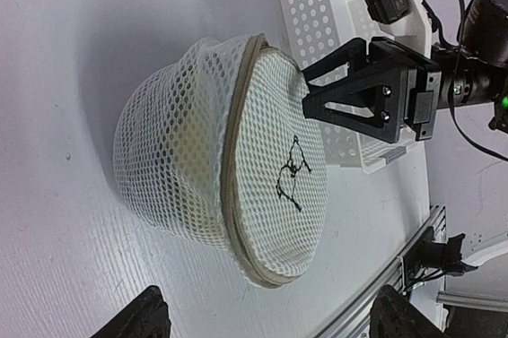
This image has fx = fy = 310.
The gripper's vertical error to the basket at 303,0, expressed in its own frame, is 10 centimetres up.
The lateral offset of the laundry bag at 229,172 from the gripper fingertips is 2 centimetres to the left.
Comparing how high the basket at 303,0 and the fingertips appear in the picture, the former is higher.
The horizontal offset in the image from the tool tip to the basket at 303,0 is 4 centimetres to the right.
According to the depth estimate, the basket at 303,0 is 36 centimetres from the camera.
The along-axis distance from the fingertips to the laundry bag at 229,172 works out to 7 centimetres.
